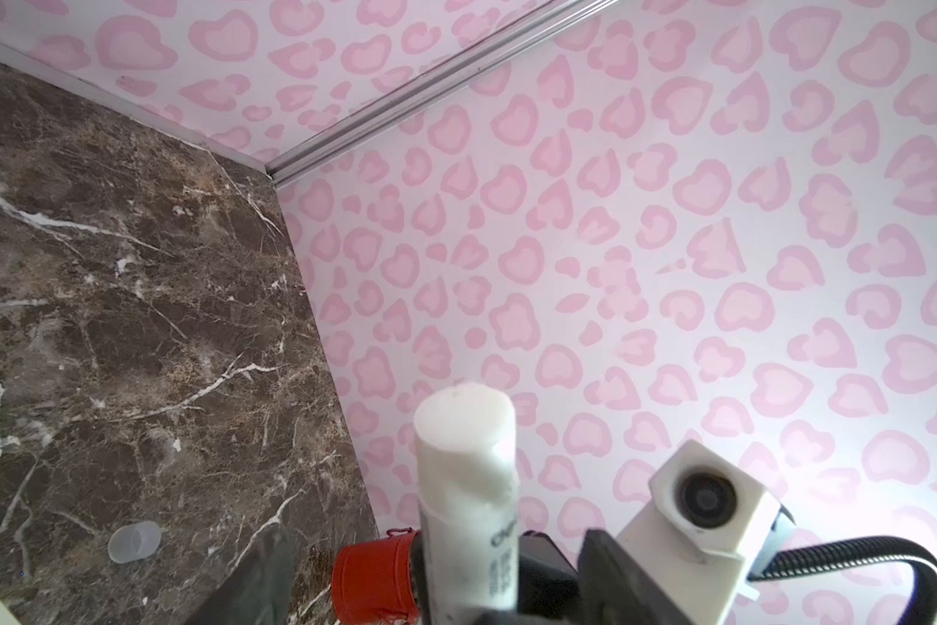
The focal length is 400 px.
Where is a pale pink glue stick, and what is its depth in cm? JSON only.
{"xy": [467, 419], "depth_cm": 9.0}
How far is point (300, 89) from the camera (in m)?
0.563
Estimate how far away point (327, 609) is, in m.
0.503
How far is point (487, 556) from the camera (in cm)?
9.4
